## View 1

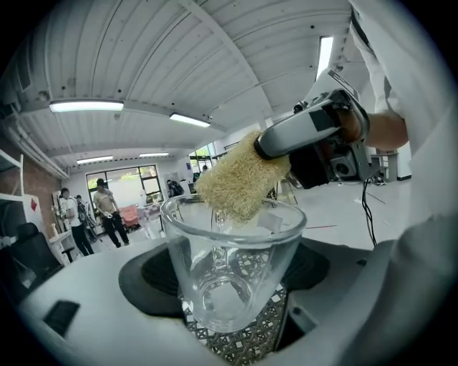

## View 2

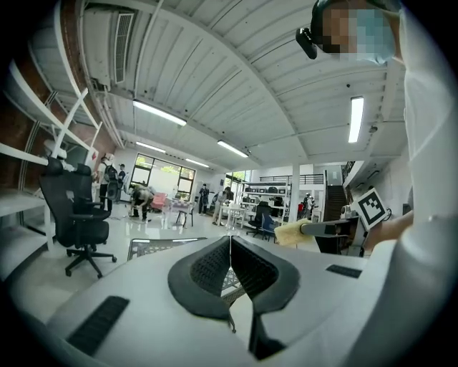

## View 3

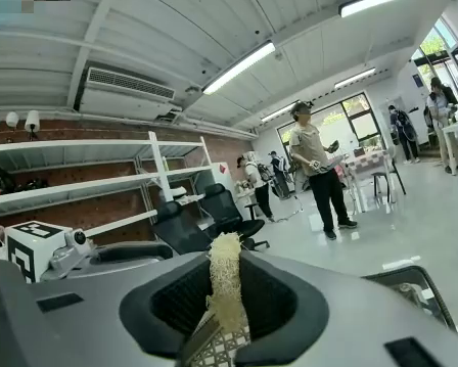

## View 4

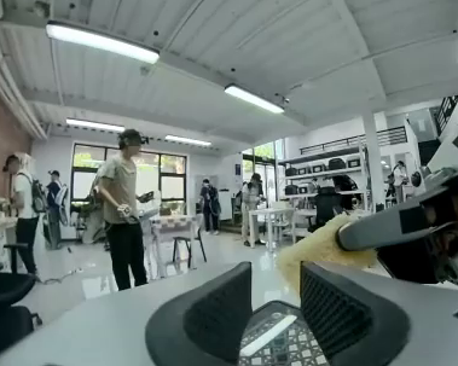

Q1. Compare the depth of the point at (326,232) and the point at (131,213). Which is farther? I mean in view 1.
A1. The point at (131,213).

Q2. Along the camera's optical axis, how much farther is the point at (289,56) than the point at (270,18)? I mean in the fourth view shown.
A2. ~0.52 m.

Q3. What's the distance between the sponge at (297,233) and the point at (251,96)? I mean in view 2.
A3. ~2.23 m.

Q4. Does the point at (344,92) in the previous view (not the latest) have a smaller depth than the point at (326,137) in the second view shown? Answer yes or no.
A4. No.

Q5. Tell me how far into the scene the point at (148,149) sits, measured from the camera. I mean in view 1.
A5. ~3.34 m.

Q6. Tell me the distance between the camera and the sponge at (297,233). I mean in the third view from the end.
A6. ~0.21 m.

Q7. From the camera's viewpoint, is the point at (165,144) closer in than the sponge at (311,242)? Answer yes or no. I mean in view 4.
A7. No.

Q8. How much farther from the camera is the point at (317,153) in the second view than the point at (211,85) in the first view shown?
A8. 1.22 m.

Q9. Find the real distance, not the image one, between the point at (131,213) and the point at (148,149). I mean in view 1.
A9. ~2.37 m.

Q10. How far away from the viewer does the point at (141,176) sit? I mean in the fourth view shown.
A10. ~5.10 m.

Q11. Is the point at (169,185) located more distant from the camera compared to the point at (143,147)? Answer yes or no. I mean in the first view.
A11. Yes.

